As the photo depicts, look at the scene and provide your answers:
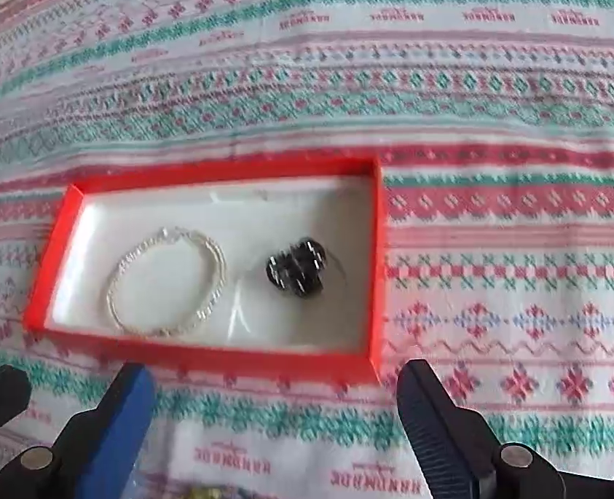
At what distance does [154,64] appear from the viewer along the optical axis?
0.334m

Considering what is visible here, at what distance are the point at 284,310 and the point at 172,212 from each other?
8.6cm

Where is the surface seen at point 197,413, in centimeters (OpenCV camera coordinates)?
(-5.5, 8.4, 21.4)

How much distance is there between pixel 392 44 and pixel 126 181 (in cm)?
20.6

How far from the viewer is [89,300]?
0.222 meters

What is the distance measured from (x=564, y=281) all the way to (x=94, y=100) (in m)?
0.356

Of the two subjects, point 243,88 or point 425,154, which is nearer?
point 425,154

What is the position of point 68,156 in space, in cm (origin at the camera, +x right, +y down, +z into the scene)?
(-18.3, -7.2, 30.5)

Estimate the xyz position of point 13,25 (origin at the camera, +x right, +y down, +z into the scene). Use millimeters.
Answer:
(-362, -283, 421)

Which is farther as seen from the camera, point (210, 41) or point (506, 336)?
point (210, 41)

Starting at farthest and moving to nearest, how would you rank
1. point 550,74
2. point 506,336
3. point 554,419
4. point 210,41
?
point 210,41, point 550,74, point 506,336, point 554,419

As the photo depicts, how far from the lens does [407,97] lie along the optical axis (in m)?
0.262

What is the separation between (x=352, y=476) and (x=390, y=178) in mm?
158

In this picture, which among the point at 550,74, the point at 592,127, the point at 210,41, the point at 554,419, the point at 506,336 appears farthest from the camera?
the point at 210,41

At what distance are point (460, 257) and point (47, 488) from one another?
0.679 feet

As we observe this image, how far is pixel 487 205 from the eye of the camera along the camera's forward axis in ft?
0.754

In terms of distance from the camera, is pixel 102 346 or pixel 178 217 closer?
pixel 102 346

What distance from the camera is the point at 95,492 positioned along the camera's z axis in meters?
0.069

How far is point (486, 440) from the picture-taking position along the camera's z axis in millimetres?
80

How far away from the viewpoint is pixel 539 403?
179 mm

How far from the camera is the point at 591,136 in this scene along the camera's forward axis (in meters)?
0.226

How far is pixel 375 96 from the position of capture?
0.264m

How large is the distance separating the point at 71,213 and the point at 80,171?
0.076 metres
